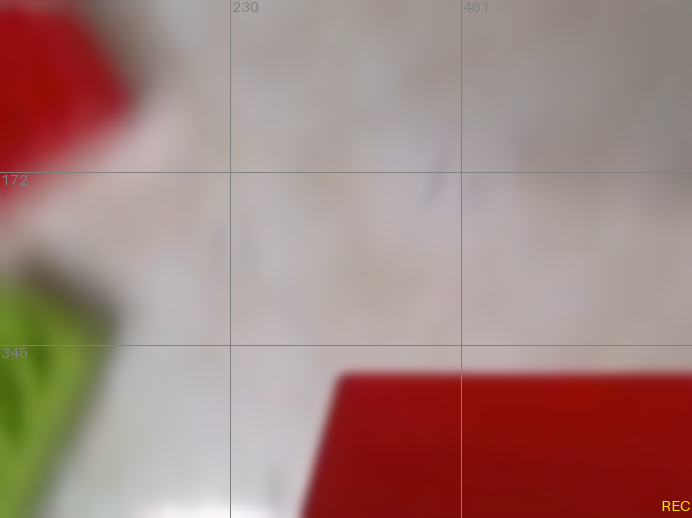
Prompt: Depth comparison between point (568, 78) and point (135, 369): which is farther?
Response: point (135, 369)

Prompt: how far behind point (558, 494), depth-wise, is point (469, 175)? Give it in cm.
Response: 13.0

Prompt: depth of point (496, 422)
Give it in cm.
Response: 7.8

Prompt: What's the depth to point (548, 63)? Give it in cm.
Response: 19.2

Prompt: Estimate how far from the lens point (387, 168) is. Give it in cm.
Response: 20.7

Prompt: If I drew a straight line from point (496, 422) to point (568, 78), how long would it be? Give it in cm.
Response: 12.7

